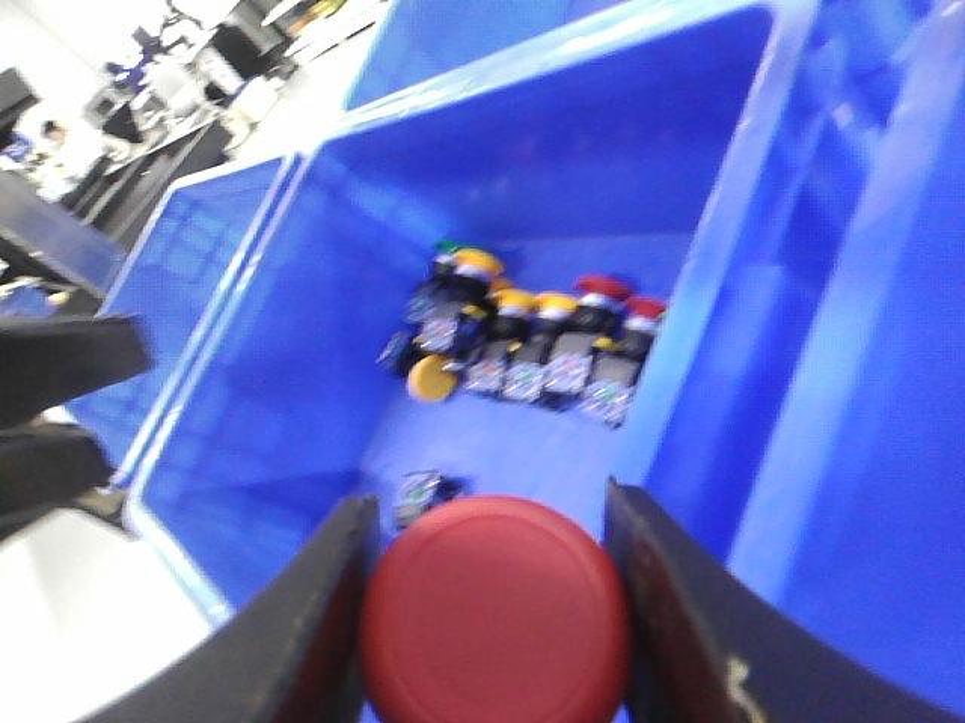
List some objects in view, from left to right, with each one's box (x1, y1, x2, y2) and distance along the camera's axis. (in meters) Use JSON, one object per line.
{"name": "blue plastic bin", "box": [69, 157, 299, 487], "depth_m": 0.981}
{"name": "blue plastic bin", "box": [130, 2, 814, 615], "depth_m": 0.405}
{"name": "small vial with yellow cap", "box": [416, 249, 502, 357], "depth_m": 0.530}
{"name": "small vial with yellow cap", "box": [464, 288, 535, 396], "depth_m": 0.531}
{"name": "small vial with yellow cap", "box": [501, 292, 577, 404], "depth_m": 0.495}
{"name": "small vial with red cap", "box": [544, 274, 632, 407], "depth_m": 0.469}
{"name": "small vial with red cap", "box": [577, 297, 666, 428], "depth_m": 0.434}
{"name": "blue plastic bin", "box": [730, 3, 965, 714], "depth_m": 0.192}

